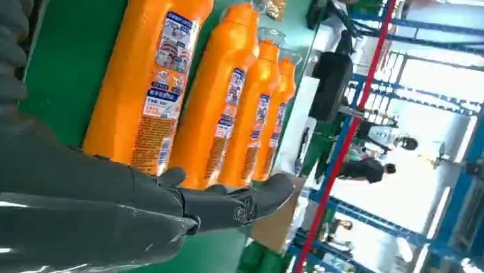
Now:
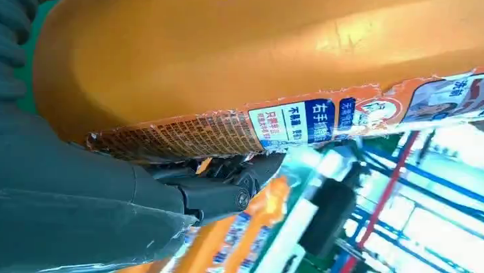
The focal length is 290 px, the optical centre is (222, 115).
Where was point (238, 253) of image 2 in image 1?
[268, 129]
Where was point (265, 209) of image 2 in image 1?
[279, 89]
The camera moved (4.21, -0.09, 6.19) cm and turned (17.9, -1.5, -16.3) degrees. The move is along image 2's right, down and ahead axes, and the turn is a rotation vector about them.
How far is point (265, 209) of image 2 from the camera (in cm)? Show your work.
Match in image 1: (279, 89)
Lens distortion: small
With the camera's turn undone = (279, 89) rotated by (-17.9, 1.5, 16.3) degrees = (281, 199)
Parallax in x = 281 − 265 = 16 px
Pixels from centre = 281 − 222 = 59 px
Depth = (focal length × move right − pixels from centre × move ahead) / parallax = (290 × 4.21 − 59 × 6.19) / 16 = (1220.9 − 365.21) / 16 = 855.69 / 16 = 53.5 cm
